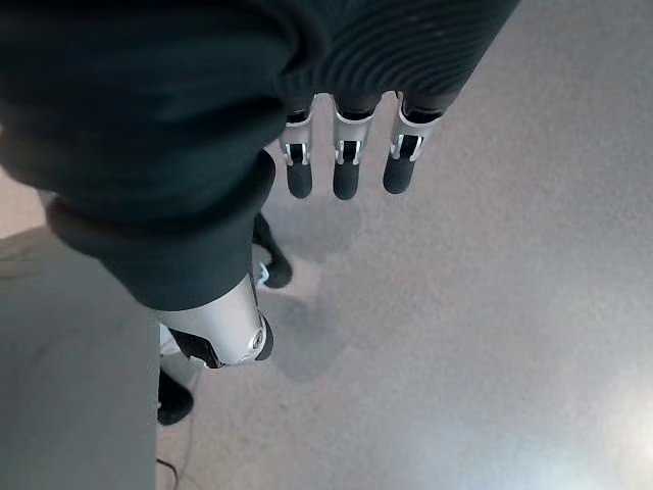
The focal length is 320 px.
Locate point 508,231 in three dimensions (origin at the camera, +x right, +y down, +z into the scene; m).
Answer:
(0.339, -0.049, 0.555)

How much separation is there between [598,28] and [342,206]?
521 millimetres

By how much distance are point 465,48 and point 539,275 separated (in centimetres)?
60.7

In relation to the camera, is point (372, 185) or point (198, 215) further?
point (372, 185)

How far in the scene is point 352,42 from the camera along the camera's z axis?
0.070m

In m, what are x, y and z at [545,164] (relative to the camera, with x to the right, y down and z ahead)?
(0.396, -0.161, 0.547)

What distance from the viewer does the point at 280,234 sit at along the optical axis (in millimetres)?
571

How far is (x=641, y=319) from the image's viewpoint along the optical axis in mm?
560

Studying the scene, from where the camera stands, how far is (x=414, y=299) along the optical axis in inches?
22.33

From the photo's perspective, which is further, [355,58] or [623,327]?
[623,327]

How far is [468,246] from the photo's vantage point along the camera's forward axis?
0.559m

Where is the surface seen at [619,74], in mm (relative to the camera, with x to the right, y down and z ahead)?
(520, -313, 533)

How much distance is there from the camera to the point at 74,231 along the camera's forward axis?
7.4 cm

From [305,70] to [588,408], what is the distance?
0.771 metres

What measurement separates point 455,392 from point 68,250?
603mm

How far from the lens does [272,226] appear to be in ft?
1.874

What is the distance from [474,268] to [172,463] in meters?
0.652

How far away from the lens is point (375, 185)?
559 millimetres

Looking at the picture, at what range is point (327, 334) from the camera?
576 mm

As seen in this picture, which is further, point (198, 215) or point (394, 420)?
point (394, 420)

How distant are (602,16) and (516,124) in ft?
0.760
